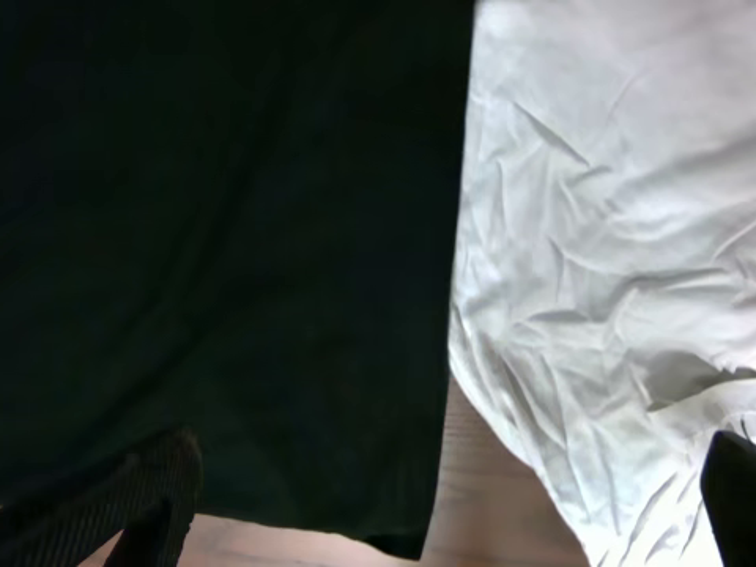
claw tip to the dark fabric seen at x=210, y=142 distance (inches): 10.0
